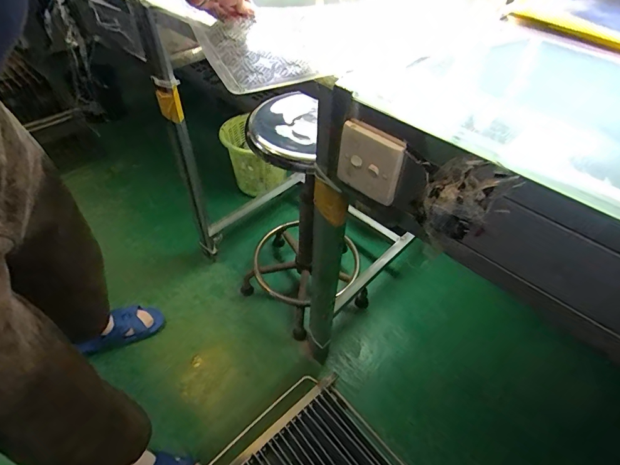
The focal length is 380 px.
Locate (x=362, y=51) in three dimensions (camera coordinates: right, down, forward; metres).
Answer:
(0.150, -0.520, 1.082)

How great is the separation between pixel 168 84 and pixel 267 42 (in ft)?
1.385

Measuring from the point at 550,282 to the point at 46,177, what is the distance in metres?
0.713

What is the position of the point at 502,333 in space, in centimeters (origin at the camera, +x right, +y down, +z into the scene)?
(54.6, 28.5, 106.6)

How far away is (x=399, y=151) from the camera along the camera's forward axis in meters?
0.448

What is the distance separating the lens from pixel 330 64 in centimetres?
112.4

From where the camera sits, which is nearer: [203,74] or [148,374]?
[148,374]

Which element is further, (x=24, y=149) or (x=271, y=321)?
(x=271, y=321)

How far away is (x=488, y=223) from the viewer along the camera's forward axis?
16.17 inches

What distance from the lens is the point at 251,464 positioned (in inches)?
25.38

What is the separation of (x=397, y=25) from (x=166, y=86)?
25.29 inches

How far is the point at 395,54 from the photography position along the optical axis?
3.406 feet

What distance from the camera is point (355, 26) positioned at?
3.516ft

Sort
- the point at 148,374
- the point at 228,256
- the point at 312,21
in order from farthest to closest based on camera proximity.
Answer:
1. the point at 228,256
2. the point at 312,21
3. the point at 148,374

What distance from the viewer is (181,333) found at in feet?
3.617

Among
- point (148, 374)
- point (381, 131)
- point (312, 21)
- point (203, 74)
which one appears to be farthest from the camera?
point (203, 74)

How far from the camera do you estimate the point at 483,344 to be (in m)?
1.084

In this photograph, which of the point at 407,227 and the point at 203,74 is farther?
the point at 203,74

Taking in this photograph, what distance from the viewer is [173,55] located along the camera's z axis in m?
0.831

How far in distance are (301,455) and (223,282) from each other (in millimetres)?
668

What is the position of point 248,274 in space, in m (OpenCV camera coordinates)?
(-0.202, 0.136, 1.230)

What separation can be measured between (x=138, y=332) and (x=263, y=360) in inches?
14.25

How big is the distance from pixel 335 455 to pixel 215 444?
1.193ft
